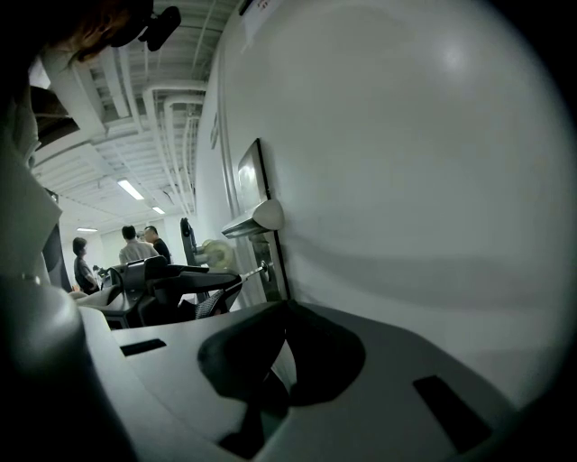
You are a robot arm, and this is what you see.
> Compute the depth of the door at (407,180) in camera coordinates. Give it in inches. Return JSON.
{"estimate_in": 2.5}
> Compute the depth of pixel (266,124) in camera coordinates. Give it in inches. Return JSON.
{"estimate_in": 6.1}
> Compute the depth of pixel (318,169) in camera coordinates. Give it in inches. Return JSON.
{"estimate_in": 4.5}
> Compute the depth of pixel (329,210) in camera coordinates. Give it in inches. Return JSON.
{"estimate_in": 4.5}
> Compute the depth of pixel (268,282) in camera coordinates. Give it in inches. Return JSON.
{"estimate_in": 8.7}
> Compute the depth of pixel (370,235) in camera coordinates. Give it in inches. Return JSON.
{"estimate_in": 3.6}
